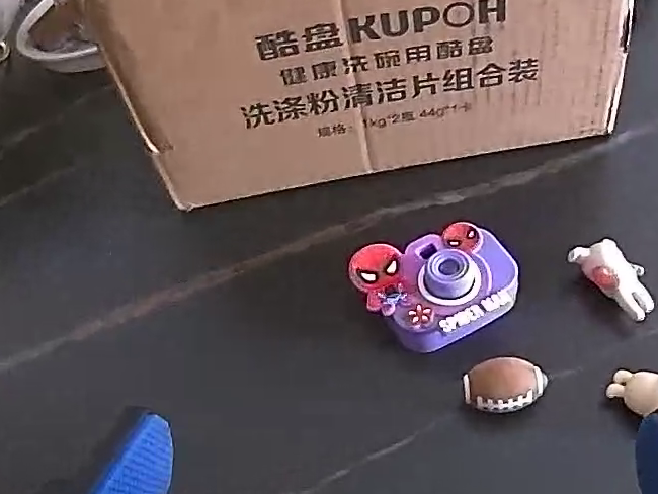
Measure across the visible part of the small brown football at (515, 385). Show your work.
Actual size ≈ 3.0 cm
Edge pixels: (463, 385), (546, 385)
Size in pixels = 546 - 463 = 83 px
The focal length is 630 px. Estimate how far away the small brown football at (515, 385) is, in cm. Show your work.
Depth = focal length × actual size / size in pixels = 630 × 3.0 / 83 = 22.8 cm
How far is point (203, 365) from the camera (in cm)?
25.8
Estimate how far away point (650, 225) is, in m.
0.278
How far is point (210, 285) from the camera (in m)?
0.286
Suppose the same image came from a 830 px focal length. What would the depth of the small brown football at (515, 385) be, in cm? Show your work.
Depth = focal length × actual size / size in pixels = 830 × 3.0 / 83 = 30.0 cm
